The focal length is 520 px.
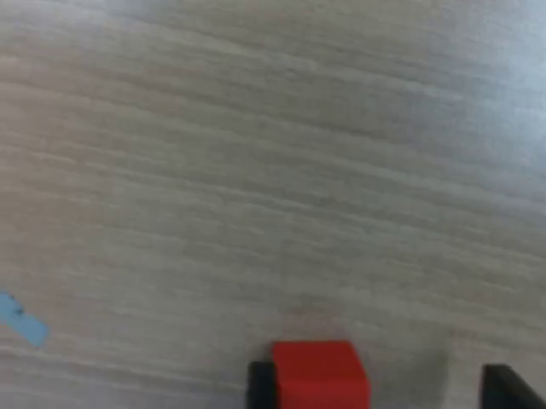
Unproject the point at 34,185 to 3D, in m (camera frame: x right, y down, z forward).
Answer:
(-0.069, -0.006, 0.153)

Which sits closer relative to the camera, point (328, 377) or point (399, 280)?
point (328, 377)

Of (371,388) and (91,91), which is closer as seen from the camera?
(91,91)

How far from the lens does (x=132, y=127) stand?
0.497 feet

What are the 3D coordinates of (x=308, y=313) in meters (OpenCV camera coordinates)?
(0.011, 0.034, 0.164)

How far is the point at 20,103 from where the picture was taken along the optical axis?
5.86 inches

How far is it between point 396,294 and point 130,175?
0.294 ft

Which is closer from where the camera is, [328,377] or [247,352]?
[328,377]

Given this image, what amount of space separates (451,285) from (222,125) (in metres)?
0.087

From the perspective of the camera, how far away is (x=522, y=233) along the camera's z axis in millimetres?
163

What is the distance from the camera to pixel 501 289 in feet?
0.545

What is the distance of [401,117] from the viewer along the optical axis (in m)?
0.155

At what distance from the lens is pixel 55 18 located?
0.476 ft

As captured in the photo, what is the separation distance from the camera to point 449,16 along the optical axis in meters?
0.150

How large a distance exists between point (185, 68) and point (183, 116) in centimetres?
1.3

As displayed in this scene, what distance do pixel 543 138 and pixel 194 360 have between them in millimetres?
127

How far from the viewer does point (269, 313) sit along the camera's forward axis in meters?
0.164

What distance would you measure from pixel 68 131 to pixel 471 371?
145mm

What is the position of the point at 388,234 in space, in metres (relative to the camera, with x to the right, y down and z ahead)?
(0.036, 0.009, 0.161)

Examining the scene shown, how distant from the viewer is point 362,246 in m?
0.161
